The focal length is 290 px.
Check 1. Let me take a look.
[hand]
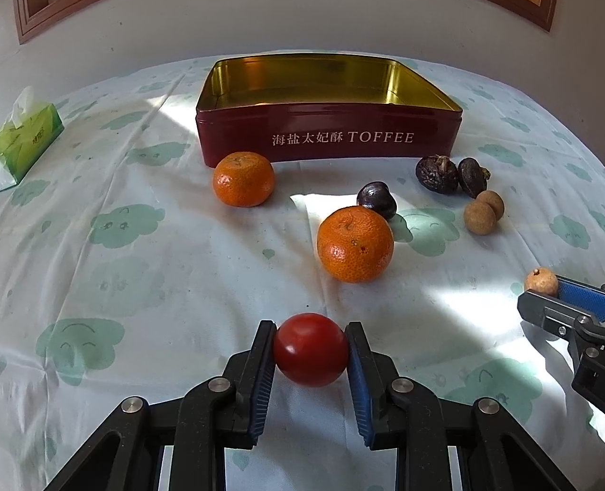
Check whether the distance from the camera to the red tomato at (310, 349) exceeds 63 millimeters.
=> Yes
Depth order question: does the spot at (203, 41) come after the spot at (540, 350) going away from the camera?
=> Yes
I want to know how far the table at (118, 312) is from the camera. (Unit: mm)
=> 143
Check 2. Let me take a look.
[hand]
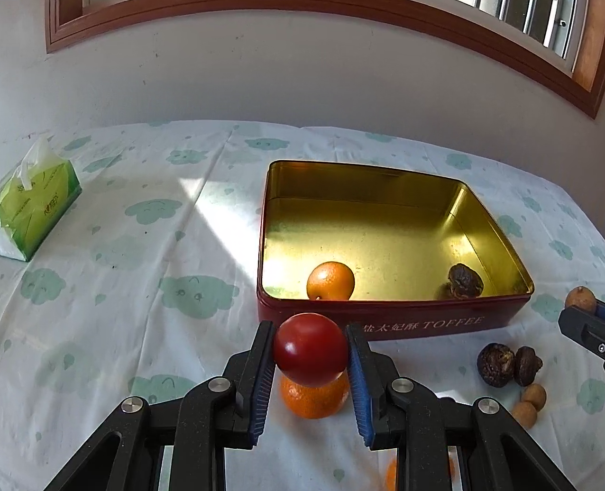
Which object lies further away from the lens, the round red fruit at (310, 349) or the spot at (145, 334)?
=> spot at (145, 334)
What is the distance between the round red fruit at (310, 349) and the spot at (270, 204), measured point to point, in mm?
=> 238
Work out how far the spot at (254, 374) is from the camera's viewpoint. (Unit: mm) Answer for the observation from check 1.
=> 83
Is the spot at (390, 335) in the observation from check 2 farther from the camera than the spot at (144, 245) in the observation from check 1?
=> Yes
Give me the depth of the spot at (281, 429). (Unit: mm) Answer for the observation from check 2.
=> 157
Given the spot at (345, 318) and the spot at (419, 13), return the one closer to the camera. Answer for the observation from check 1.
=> spot at (345, 318)
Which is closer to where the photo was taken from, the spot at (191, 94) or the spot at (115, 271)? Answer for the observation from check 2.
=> spot at (115, 271)
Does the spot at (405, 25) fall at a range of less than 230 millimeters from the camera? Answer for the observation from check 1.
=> No
